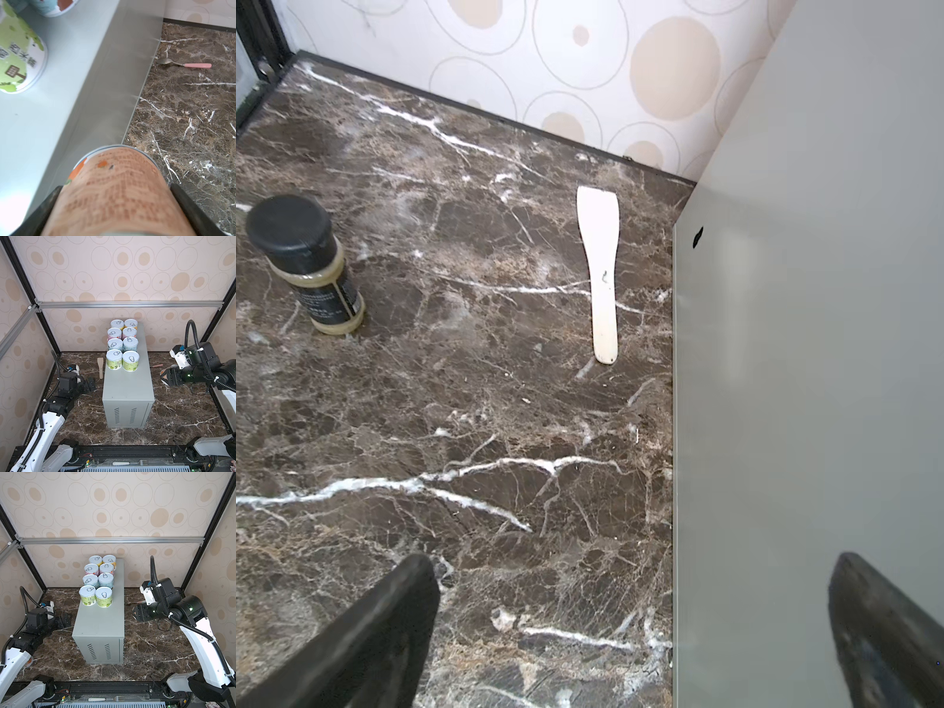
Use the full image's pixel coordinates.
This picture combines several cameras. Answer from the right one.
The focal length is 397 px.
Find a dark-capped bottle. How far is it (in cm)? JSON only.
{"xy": [305, 263], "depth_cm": 24.3}
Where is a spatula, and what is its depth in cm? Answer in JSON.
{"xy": [600, 275], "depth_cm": 42.3}
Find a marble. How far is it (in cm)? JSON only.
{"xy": [377, 428], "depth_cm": 30.0}
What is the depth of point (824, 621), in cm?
17.6
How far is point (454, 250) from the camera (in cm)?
38.4
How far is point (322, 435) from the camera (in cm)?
28.7
